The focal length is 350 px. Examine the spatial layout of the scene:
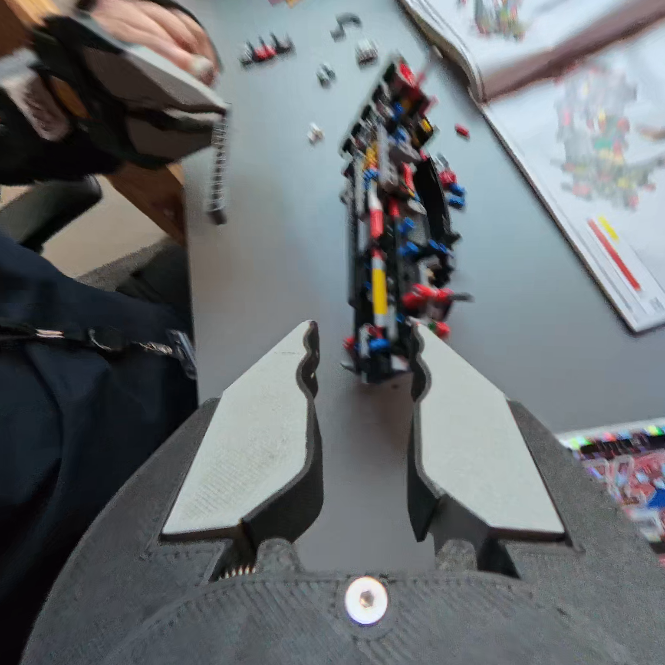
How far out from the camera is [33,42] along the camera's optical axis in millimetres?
274

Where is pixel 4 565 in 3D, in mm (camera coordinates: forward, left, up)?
(251, 223, -163)

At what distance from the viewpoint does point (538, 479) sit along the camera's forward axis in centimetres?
6.6

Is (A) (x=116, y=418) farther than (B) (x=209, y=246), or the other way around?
(B) (x=209, y=246)

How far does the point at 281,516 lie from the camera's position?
0.066 meters

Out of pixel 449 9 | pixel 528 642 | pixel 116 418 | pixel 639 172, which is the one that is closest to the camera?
pixel 528 642

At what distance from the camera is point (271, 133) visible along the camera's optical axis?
0.415 metres

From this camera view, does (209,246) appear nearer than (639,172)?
No

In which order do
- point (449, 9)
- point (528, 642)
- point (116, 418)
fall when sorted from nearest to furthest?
point (528, 642)
point (116, 418)
point (449, 9)

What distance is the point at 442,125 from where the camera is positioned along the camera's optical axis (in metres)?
0.339

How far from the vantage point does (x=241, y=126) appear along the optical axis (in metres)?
0.436

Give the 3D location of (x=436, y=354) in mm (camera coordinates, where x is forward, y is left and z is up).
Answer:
(110, -34, -8)

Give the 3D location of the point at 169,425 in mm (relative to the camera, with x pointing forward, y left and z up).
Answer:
(342, 152, -91)

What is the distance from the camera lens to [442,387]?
9.5cm

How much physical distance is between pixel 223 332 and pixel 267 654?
0.299 metres

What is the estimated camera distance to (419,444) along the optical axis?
7.7cm

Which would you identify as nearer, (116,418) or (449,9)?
(116,418)

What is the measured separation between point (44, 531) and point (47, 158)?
1.147ft

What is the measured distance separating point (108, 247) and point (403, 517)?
1.813m

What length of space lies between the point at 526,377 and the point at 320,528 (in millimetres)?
174

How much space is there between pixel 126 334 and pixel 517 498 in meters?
0.384

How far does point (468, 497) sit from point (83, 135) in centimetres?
46.7

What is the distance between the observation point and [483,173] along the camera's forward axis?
11.92 inches
